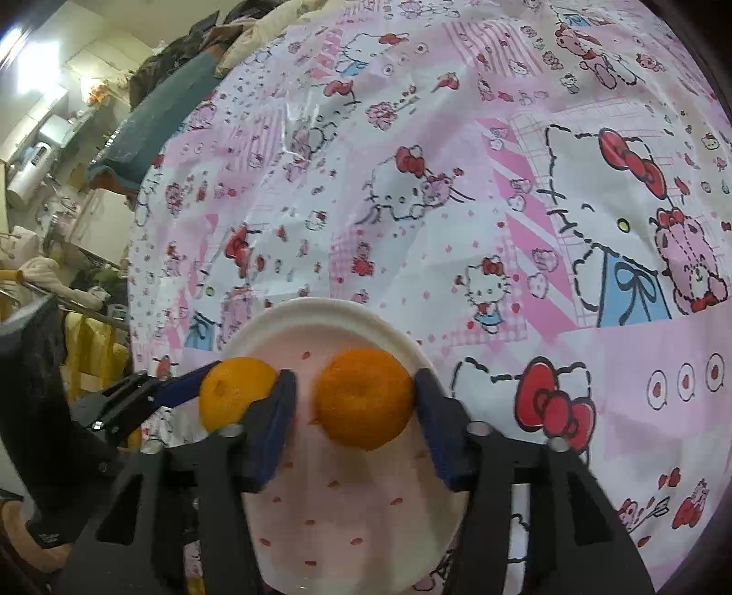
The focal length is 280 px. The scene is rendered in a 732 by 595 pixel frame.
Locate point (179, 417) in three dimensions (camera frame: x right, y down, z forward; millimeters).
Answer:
(-166, 107, 216)

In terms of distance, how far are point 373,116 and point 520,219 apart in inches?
6.42

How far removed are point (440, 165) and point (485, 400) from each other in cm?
14.9

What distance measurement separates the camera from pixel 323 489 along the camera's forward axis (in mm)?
150

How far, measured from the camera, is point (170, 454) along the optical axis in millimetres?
64

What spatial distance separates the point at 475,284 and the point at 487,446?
0.303 feet

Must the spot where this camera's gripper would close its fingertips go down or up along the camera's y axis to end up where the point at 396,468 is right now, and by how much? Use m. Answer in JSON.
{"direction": "down", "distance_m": 0.051}

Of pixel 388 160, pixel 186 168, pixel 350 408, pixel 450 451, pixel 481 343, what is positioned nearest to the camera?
pixel 450 451

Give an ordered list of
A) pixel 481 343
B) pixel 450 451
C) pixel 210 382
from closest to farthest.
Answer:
1. pixel 450 451
2. pixel 481 343
3. pixel 210 382

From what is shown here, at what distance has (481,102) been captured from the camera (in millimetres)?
163

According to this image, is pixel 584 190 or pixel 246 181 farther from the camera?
pixel 246 181

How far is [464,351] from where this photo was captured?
0.422ft

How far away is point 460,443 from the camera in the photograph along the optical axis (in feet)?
0.217

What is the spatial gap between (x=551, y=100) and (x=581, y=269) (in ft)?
0.477

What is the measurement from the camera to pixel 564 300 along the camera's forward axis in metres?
0.106

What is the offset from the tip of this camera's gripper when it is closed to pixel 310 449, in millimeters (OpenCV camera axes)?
(-30, 56, 35)

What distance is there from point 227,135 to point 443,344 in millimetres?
394

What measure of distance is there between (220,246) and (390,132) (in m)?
0.205

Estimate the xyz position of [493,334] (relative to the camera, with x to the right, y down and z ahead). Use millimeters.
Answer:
(66, 14, 123)

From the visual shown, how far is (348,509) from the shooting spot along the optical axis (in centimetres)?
13.7

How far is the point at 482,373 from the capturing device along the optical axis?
0.120 m

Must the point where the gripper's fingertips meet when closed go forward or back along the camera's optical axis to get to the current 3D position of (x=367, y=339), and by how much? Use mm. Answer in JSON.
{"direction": "forward", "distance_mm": 22}

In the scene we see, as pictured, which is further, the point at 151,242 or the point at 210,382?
the point at 151,242

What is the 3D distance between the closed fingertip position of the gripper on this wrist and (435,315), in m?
0.054

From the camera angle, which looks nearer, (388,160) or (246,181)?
(388,160)

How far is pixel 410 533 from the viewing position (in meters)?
0.107

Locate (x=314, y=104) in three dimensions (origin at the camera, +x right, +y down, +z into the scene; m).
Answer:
(-0.044, -0.221, 0.253)
